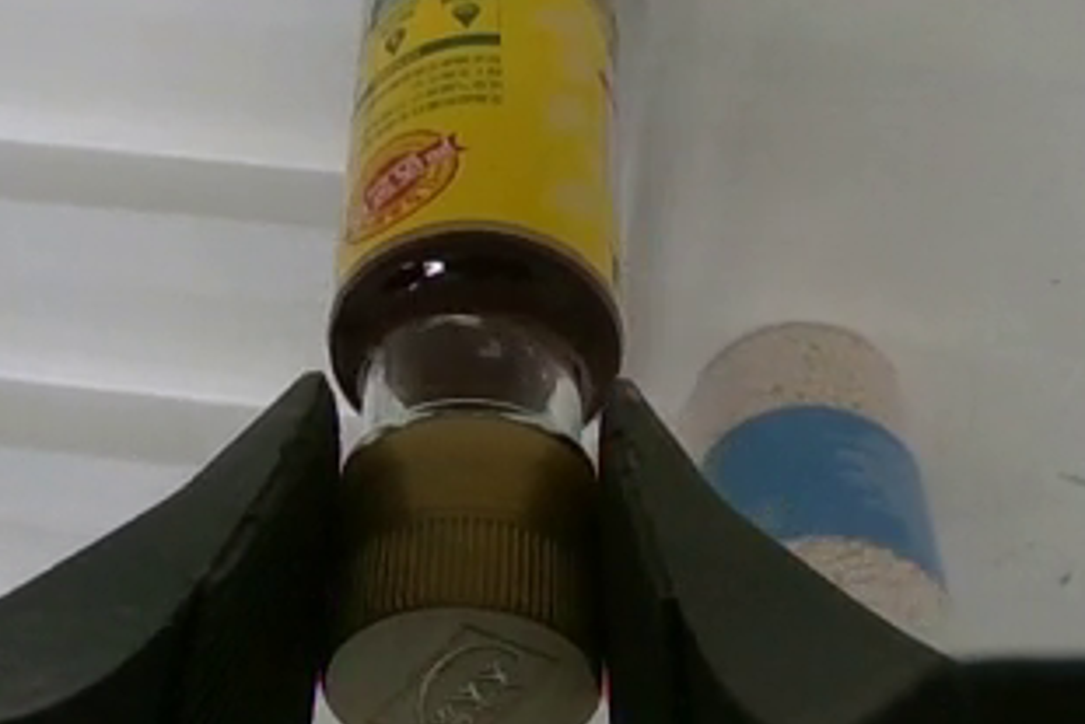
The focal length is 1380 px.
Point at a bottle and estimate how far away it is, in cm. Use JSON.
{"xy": [477, 295], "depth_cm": 15.1}
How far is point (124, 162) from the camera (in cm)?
36.9
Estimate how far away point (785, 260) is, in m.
0.372
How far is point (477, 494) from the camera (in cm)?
13.2
